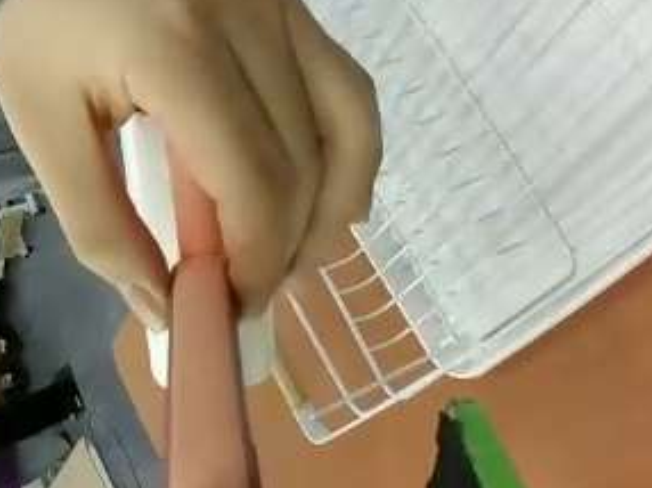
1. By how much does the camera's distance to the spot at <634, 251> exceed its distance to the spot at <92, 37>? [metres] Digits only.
0.248
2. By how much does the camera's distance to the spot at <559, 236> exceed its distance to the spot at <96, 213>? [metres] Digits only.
0.284
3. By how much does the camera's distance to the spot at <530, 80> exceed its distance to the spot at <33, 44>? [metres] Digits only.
0.280
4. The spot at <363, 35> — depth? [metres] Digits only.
0.621
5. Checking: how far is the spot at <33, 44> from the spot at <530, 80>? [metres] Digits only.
0.359
